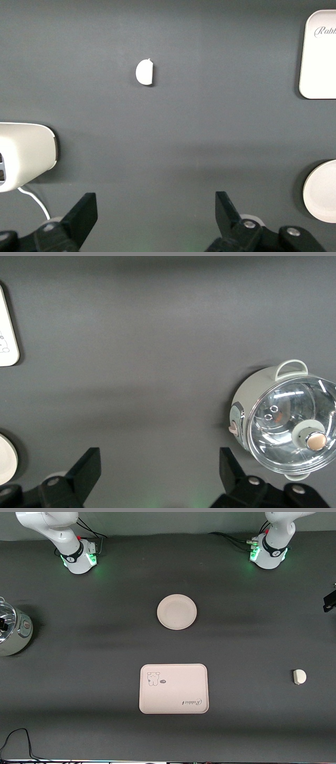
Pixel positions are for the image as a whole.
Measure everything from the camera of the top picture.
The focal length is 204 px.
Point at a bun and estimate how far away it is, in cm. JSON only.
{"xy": [144, 71], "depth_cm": 51.9}
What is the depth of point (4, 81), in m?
0.552
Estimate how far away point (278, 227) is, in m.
0.624
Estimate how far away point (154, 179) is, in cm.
59.9
